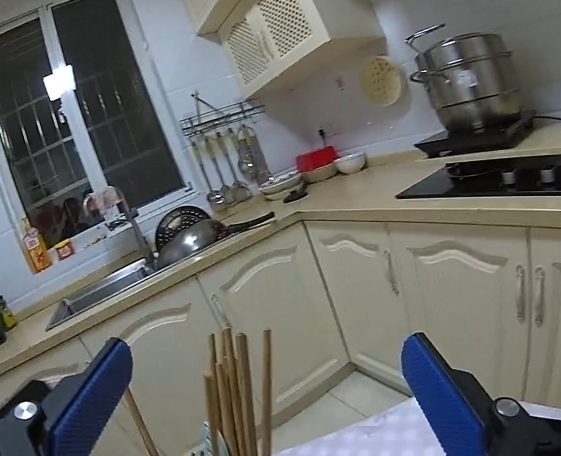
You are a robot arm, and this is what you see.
Operator: Which of these is closer to the viewer: the spot at (353,45) or the spot at (180,190)? Answer in a sentence.
Robot: It looks like the spot at (353,45) is nearer.
Operator: Camera distance of the spot at (379,265)? A rough figure will do. Tell me briefly.
Robot: About 1.0 m.
Operator: Guess how far the spot at (97,132) is from the lens. A rough figure will do. Answer in a sentence.
Robot: It's about 1.5 m away.
Operator: I'd like the distance from the camera to the spot at (91,53). A rough figure will do. Answer in a sentence.
Robot: That's 1.4 m.
Operator: Estimate how far from the lens the spot at (163,67) is. A rough figure will do. Tell me briefly.
Robot: 1.5 m, roughly.
Operator: Depth reading at the spot at (183,172)? A rough figure will do. Tell me briefly.
Robot: 1.7 m, roughly.
